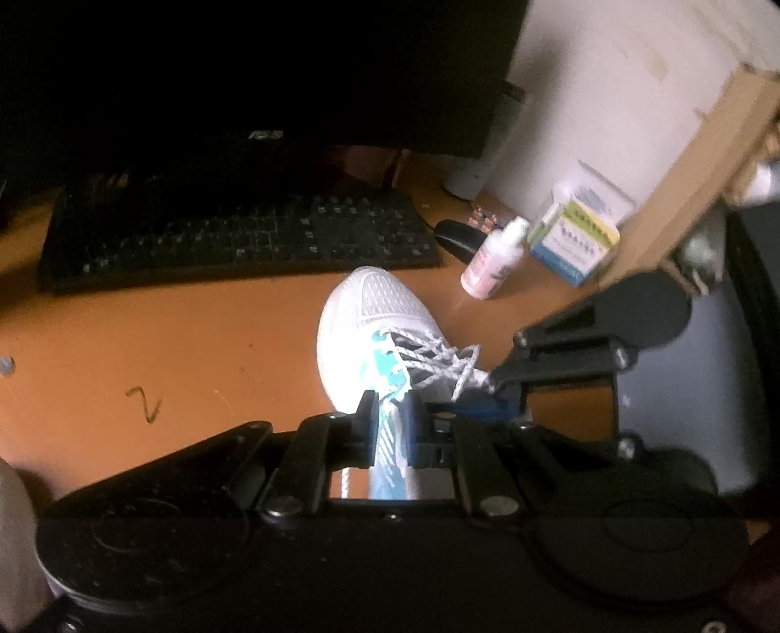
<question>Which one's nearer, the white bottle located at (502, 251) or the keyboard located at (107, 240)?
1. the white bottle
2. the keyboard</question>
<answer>2.</answer>
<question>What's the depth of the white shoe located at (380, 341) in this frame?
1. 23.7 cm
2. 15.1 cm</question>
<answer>1.</answer>
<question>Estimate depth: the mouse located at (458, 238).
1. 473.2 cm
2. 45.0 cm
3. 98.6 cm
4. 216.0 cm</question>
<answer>2.</answer>
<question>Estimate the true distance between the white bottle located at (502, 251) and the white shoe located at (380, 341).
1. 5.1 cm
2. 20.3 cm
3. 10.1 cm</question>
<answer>2.</answer>
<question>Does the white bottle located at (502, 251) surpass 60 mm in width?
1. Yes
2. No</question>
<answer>2.</answer>
